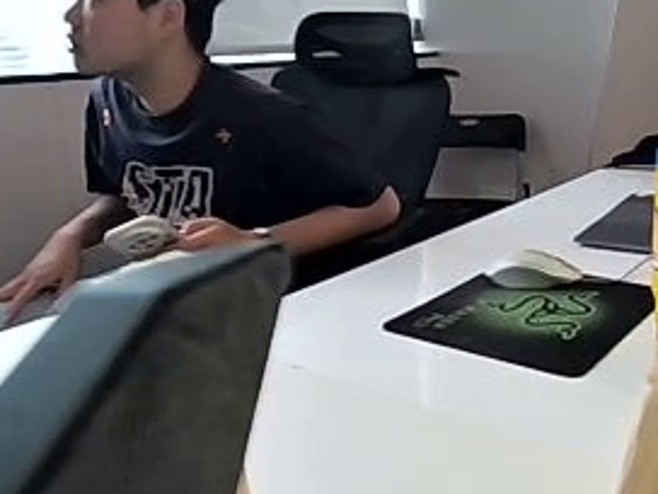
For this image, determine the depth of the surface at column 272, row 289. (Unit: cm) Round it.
10
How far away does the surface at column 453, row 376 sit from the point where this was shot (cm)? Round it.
68
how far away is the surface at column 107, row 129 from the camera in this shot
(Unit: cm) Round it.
140
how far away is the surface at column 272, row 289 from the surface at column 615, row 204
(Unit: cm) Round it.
128
